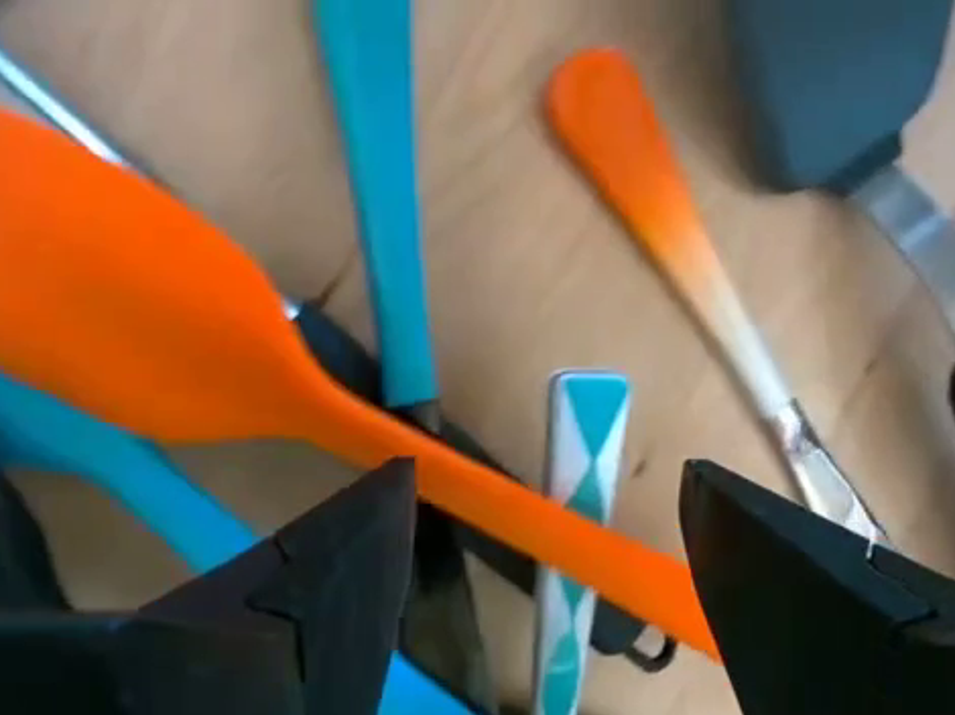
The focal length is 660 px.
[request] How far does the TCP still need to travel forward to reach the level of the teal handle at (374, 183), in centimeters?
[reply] around 4.0 centimeters
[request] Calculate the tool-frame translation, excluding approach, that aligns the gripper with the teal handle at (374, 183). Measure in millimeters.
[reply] 33 millimeters left / 46 millimeters up
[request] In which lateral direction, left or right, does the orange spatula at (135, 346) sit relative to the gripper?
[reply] left
